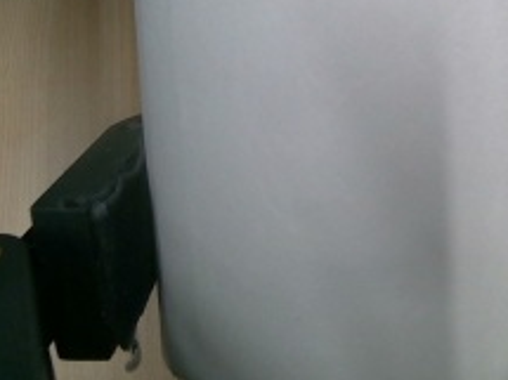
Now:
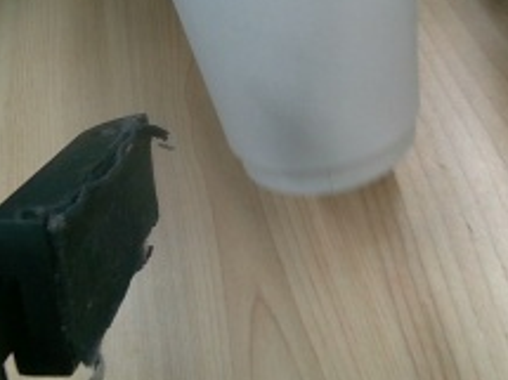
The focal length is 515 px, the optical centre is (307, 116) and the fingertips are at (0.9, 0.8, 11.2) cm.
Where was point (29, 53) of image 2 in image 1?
[17, 31]
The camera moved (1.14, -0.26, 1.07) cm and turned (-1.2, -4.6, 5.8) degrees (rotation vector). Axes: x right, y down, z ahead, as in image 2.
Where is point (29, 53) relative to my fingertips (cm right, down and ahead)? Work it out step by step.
Same point in image 1: (17, 31)
Lens distortion: small
With the camera's turn undone = (17, 31) rotated by (1.2, 4.6, -5.8) degrees = (61, 50)
Shift in x = 61 − 29 = 32 px
Pixels from centre = 61 − 307 = -246 px
Depth = (focal length × move right − pixels from centre × move ahead) ÷ shift = (515 × 1.14 − (-246) × 1.07) ÷ 32 = (587.1 − (-263.22)) ÷ 32 = 850.32 ÷ 32 = 26.6 cm
Right of the camera = (x − centre x) × depth ÷ focal length = (29 − 307) × 26.6 ÷ 515 = -14.4 cm
Down from the camera = (y − centre y) × depth ÷ focal length = (53 − 116) × 26.6 ÷ 515 = -3.3 cm
Offset = (right, down, depth) − fingertips = (-14.4, -3.3, 26.6) − (0.9, 0.8, 11.2) = (-15.3, -4.1, 15.4) cm
Between the fingers? no
